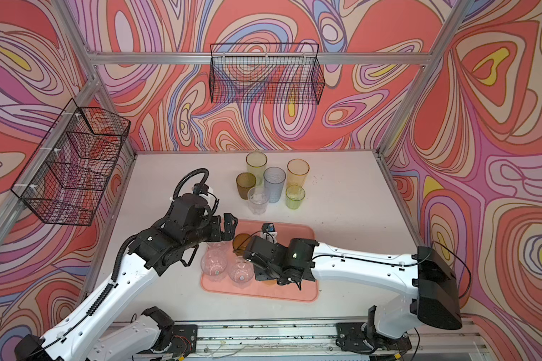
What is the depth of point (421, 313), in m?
0.447
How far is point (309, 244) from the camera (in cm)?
54.6
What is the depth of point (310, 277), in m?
0.532
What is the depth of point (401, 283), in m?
0.436
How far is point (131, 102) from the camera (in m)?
1.053
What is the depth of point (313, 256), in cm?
52.4
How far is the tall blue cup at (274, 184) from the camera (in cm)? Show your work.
Edges: (274, 165), (274, 203)
Real size ≈ 15.2 cm
Size in pixels = 203 − 165 = 38 px
Focal length ≈ 260 px
Distance = focal length × real size ÷ size in pixels = 260 × 15.2 ÷ 38 = 104.0 cm
